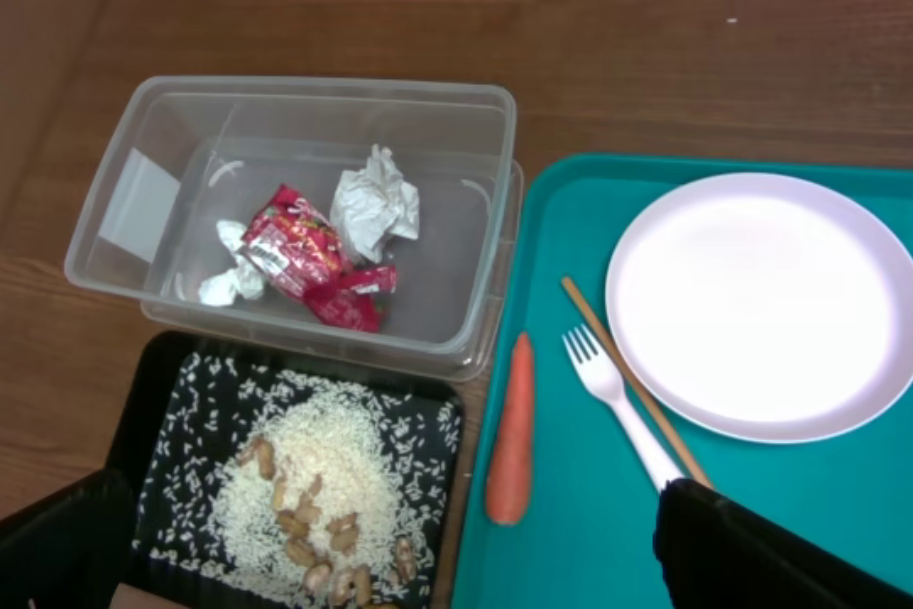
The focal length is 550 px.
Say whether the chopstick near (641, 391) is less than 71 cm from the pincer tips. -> Yes
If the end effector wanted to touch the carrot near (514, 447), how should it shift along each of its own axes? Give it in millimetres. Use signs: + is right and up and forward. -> 78, -174, 217
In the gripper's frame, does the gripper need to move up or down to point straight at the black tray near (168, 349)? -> down
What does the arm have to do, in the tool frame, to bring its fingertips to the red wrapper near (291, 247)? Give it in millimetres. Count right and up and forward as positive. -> -83, -76, 336
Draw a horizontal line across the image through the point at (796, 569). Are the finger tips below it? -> No
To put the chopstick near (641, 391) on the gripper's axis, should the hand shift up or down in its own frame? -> down
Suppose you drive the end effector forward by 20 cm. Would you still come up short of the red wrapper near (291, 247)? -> Yes
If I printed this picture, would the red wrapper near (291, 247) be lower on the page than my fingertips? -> No
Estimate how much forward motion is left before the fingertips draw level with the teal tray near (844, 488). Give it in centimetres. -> 18.0
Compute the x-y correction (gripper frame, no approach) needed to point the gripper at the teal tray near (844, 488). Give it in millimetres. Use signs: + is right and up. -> 274, -174
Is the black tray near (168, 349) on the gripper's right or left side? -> left
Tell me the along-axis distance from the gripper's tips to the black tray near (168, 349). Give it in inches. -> 12.9
